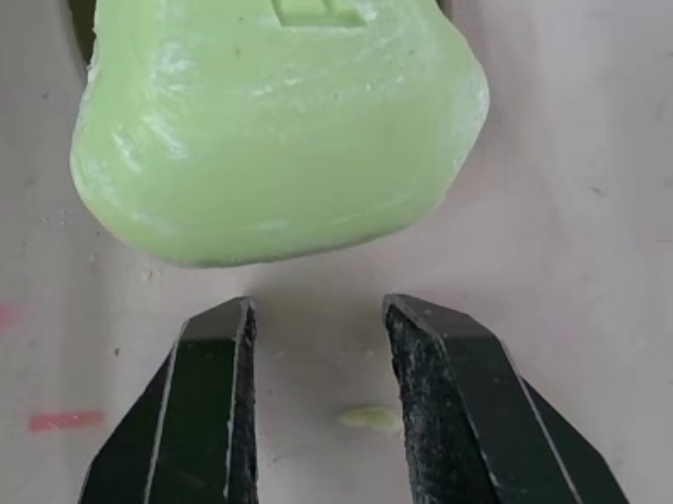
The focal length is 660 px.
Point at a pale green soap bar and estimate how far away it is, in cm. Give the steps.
Location: (284, 104)
Opposite edges: (89, 70), (478, 68)
Size in the image = sqrt((478 - 89)**2 + (70 - 68)**2) = 389 px
Physical size ~ 4.3 cm
Distance = focal length * physical size / size in the image = 660 * 4.3 / 389 = 7.3 cm
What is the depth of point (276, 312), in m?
0.105
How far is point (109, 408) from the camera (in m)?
0.104
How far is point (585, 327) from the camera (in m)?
0.108
